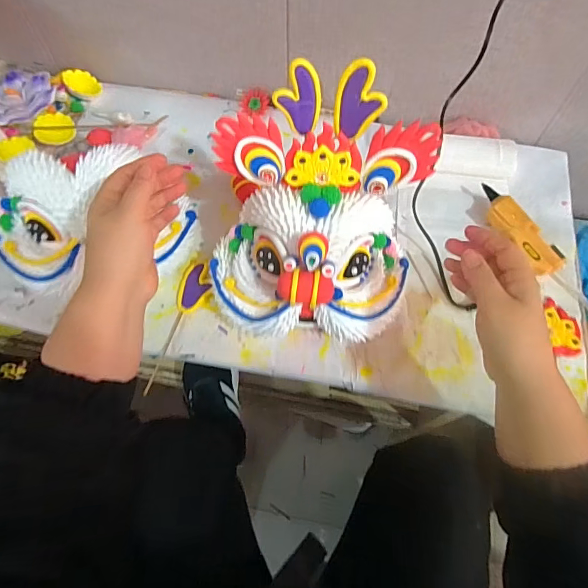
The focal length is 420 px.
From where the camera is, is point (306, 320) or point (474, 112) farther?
point (474, 112)

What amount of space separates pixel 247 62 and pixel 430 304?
454 mm

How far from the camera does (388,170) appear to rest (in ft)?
1.36

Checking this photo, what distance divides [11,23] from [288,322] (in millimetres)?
659

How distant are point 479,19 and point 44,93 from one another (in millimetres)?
629

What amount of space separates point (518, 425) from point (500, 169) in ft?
1.34

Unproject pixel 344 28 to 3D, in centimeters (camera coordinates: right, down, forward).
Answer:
(6.8, -35.5, 56.0)

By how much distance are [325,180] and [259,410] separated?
27.67 inches

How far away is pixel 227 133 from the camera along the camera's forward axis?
0.40m

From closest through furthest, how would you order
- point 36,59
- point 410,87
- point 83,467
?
1. point 83,467
2. point 410,87
3. point 36,59

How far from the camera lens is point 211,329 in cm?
52.0

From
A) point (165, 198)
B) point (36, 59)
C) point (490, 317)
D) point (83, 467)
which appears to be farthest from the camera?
point (36, 59)

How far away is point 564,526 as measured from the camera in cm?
29.3

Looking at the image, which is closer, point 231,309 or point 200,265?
point 231,309

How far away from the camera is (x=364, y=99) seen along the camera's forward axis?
38.3cm

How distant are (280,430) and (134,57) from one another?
2.655 ft

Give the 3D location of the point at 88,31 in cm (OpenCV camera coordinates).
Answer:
(-31.7, -40.5, 64.8)

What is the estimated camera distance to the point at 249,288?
465mm

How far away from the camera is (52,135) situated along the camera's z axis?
649 mm

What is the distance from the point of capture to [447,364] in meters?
0.50

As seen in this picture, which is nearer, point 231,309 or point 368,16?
point 231,309

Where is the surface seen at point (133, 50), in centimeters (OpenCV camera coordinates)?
(-25.4, -38.6, 66.6)

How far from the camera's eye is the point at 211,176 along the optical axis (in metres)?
0.64
